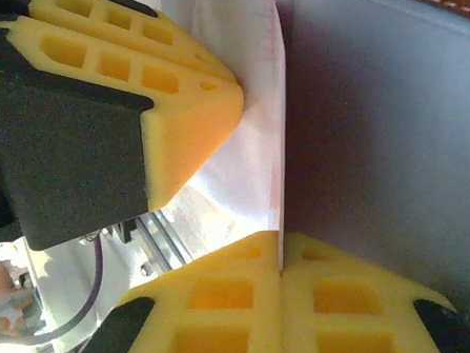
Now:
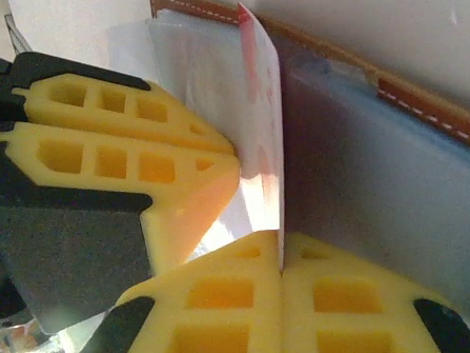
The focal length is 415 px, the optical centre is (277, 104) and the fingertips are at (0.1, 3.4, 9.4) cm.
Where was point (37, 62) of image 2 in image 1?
out of view
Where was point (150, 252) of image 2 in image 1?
[148, 159]
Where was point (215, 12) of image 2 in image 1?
out of view
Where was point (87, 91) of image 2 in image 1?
[94, 6]
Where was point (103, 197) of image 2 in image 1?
[104, 92]
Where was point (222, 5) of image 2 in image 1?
out of view
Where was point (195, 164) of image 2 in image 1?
[198, 84]
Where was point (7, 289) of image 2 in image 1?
out of view
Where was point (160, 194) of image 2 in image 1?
[162, 100]
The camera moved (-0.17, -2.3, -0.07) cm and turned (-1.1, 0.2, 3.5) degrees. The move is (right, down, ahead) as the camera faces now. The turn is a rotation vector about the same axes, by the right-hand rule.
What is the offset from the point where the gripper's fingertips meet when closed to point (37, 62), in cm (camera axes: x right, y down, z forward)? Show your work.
Match in image 1: out of view, so can't triangulate
Estimated depth ≈ 12.1 cm
Right of the camera = (x - centre x) * depth / focal length = (37 - 277) * 12.1 / 415 = -7.0 cm
Down from the camera = (y - centre y) * depth / focal length = (62 - 104) * 12.1 / 415 = -1.2 cm
From the fingertips = (right, down, depth) - fingertips = (-7.0, -1.2, 12.1) - (0.1, 3.4, 9.4) = (-7.1, -4.6, 2.7) cm
Is that point where the fingertips would close? no
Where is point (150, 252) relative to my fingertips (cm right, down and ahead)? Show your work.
Match in image 1: (148, 159)
Lens distortion: small
With the camera's turn undone = (148, 159) rotated by (1.1, -0.2, -3.5) degrees = (150, 159)
Parallax in y = 159 - 252 = -93 px
Pixels from centre = 159 - 104 = 55 px
Depth = (focal length * move down - pixels from centre * move ahead) / parallax = (415 * (-2.3) - 55 * (-0.07)) / (-93) = (-954.5 - (-3.85)) / (-93) = -950.65 / (-93) = 10.2 cm
Right of the camera = (x - centre x) * depth / focal length = (150 - 277) * 10.2 / 415 = -3.1 cm
Down from the camera = (y - centre y) * depth / focal length = (252 - 104) * 10.2 / 415 = 3.6 cm
From the fingertips = (right, down, depth) - fingertips = (-3.1, 3.6, 10.2) - (0.1, 3.4, 9.4) = (-3.2, 0.2, 0.8) cm
Is that point where the fingertips would close? maybe
